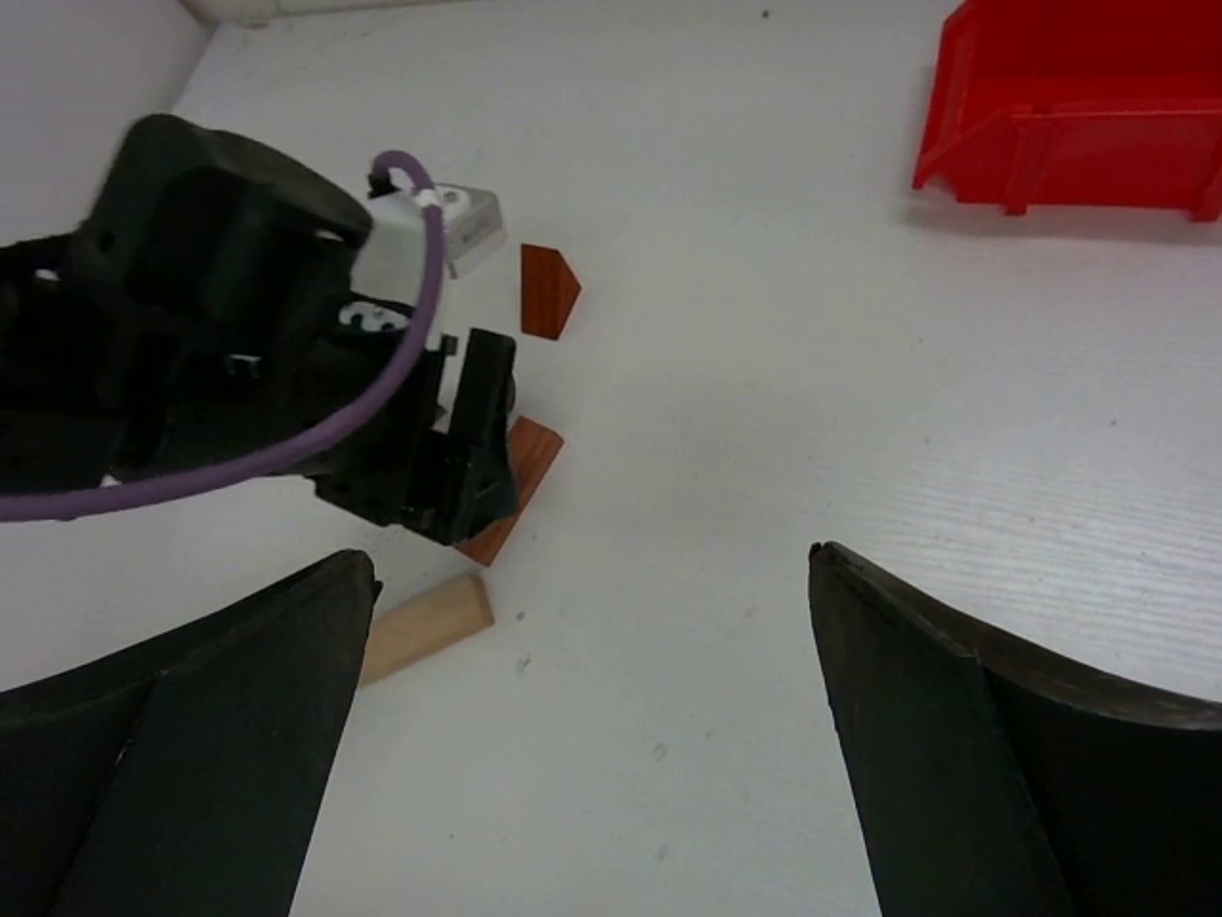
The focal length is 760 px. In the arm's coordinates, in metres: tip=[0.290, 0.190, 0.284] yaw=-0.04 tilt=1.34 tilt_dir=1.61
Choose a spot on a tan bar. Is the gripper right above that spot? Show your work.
Tan bar: pixel (424, 629)
Going straight down, the gripper lands at: (771, 718)
Error right in the picture ≈ -0.189 m
Error up in the picture ≈ 0.055 m
Picture right, in the arm's axes = (cos(yaw), sin(yaw)) = (cos(-0.04), sin(-0.04)) = (0.999, -0.040)
Picture up, in the arm's axes = (-sin(yaw), cos(yaw)) = (0.040, 0.999)
Move = error right · picture right + error up · picture up = -0.189 · (0.999, -0.040) + 0.055 · (0.040, 0.999) = (-0.187, 0.063) m
Target = tip + move = (0.290, 0.190) + (-0.187, 0.063) = (0.103, 0.253) m
Distance to move = √((-0.187)² + 0.063²) = 0.197 m
Lined up (within 0.02 m)? 0.197 ≥ 0.02, so no
